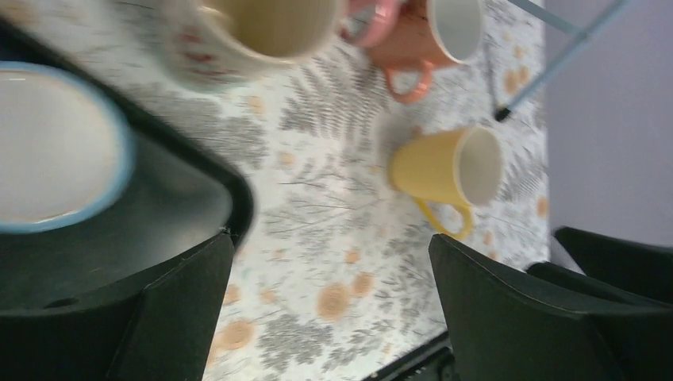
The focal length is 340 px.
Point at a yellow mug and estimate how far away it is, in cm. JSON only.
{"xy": [447, 164], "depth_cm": 32.4}
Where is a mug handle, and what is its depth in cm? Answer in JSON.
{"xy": [463, 209], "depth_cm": 34.8}
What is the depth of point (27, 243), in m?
0.227
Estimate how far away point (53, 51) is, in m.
0.212
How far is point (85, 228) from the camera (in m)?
0.244
